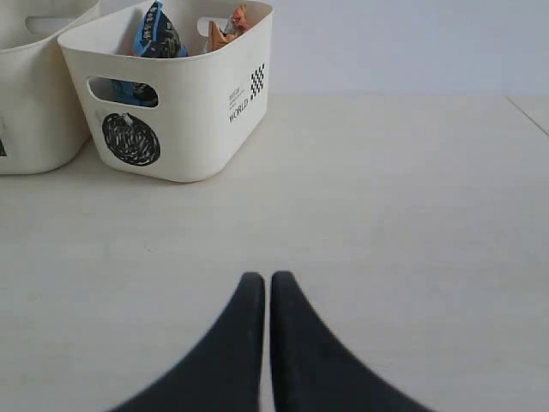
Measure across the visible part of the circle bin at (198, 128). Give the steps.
Real span ≈ 23.5 cm
Opposite edges: (76, 91), (268, 91)
Span in the image = 268 - 76 = 192 px
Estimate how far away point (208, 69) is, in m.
0.393
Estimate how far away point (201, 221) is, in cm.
41.7
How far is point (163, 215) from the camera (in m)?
0.424
